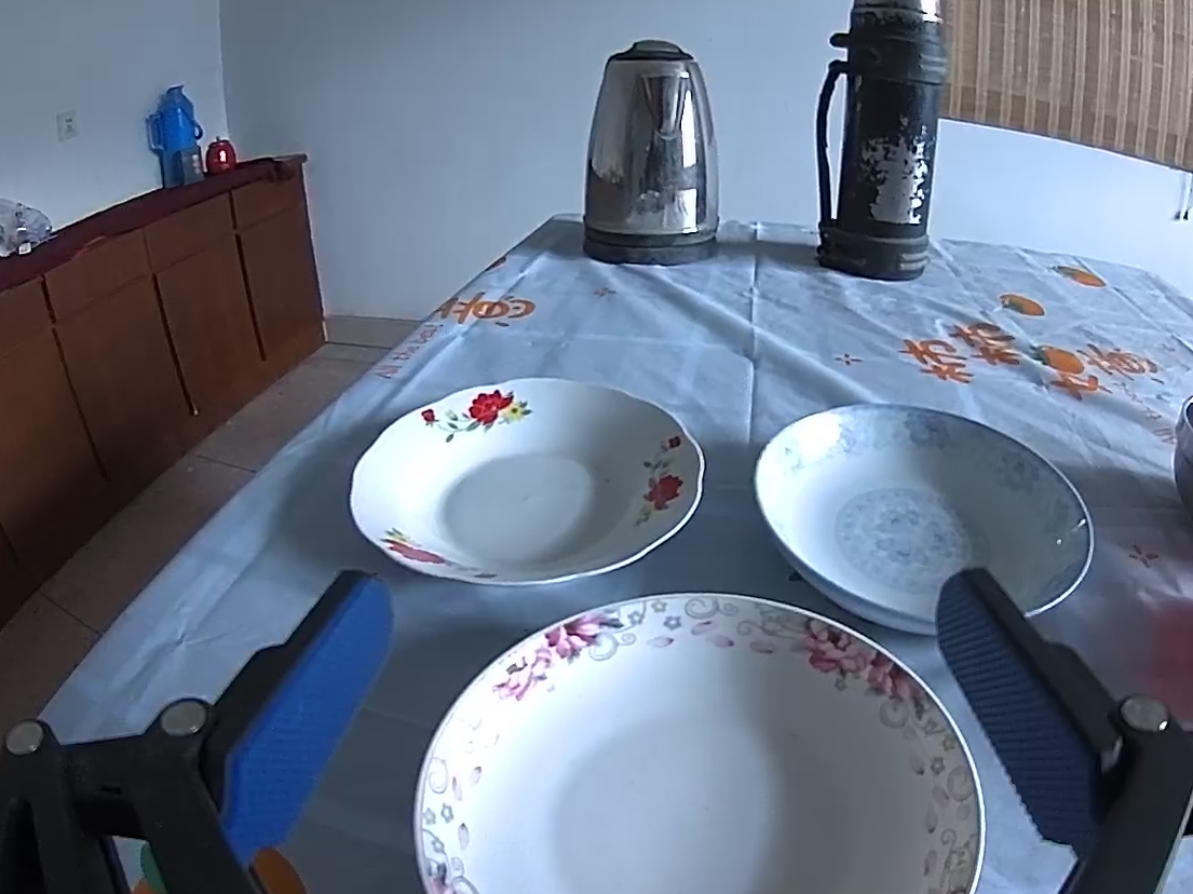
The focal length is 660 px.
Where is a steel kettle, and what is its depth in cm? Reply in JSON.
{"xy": [653, 137], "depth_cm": 67.7}
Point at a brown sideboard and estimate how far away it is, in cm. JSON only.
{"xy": [143, 376], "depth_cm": 151.5}
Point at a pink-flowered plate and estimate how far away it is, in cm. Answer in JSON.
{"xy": [701, 820], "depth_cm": 18.5}
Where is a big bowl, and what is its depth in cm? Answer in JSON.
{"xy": [875, 498], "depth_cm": 34.2}
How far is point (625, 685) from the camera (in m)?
0.231
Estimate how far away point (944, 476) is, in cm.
35.6
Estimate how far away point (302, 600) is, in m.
0.268
